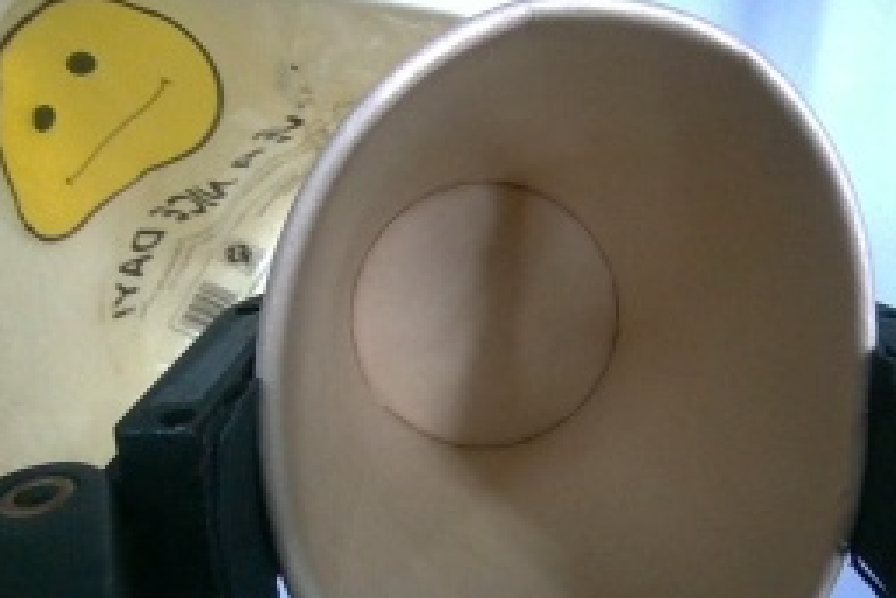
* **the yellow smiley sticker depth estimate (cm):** 23.5
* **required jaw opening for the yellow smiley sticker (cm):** 6.5
